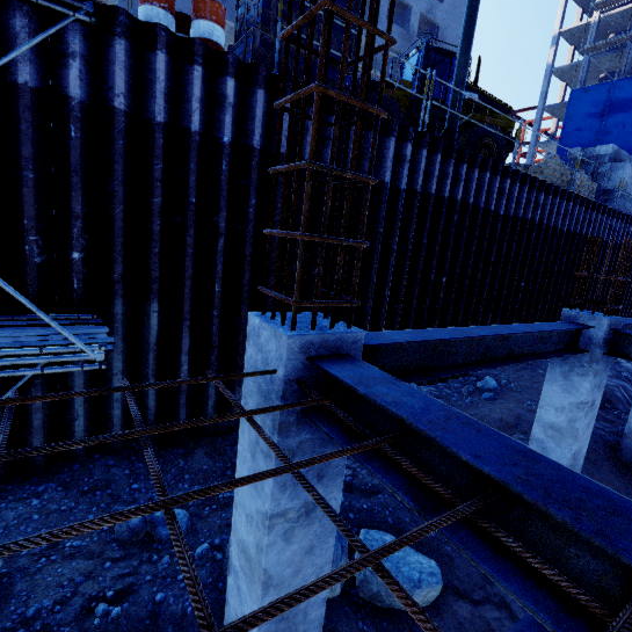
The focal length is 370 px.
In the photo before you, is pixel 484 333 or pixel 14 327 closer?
pixel 484 333

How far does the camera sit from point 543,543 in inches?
50.6

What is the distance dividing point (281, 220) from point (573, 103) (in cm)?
4995

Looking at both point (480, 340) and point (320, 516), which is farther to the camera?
point (480, 340)

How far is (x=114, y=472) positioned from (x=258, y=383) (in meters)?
4.70

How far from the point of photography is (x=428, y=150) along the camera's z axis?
8517 millimetres

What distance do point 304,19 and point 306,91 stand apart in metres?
0.41

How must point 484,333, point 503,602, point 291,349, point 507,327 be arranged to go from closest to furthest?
point 291,349 → point 484,333 → point 507,327 → point 503,602

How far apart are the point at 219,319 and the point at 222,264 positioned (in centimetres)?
97

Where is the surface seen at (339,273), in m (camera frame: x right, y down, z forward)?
(0.16, -0.28, 2.41)

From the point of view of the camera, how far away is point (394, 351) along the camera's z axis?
3170mm

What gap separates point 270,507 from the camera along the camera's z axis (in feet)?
8.11

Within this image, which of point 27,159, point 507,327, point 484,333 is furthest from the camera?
point 27,159

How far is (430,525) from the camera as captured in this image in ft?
3.78

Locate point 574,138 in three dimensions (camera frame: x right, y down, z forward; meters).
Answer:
(27.39, -18.74, 37.91)

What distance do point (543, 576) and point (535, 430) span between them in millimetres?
5339

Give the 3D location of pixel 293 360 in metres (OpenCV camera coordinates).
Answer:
(-0.13, 0.27, 2.30)

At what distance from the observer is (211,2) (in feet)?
19.8

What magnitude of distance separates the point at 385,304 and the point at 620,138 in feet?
137

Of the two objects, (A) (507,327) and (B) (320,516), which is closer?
(B) (320,516)

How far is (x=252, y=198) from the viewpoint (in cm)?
646

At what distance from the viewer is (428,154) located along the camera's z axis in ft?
28.0

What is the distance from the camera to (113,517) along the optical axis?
3.54ft
